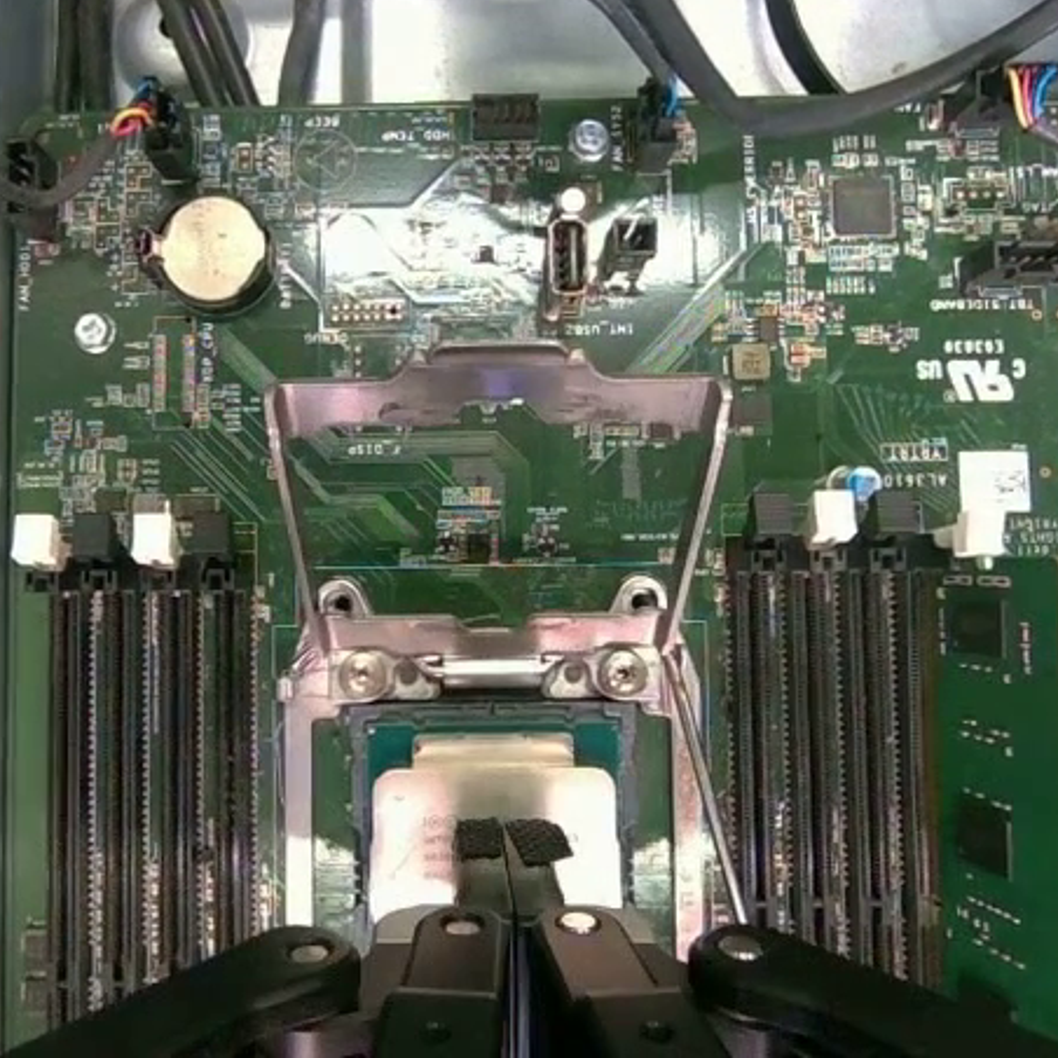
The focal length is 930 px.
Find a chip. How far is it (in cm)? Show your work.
Pixel: (860, 197)
Endpoints: (832, 205), (892, 205)
Apparent size = 892 - 832 = 60 px
Physical size ~ 1.1 cm
Distance = focal length * physical size / apparent size = 930 * 1.1 / 60 = 17.1 cm
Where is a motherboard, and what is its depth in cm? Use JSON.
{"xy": [876, 366], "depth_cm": 17.4}
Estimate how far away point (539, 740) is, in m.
0.163
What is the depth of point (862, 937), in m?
0.165
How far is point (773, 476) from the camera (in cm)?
17.3
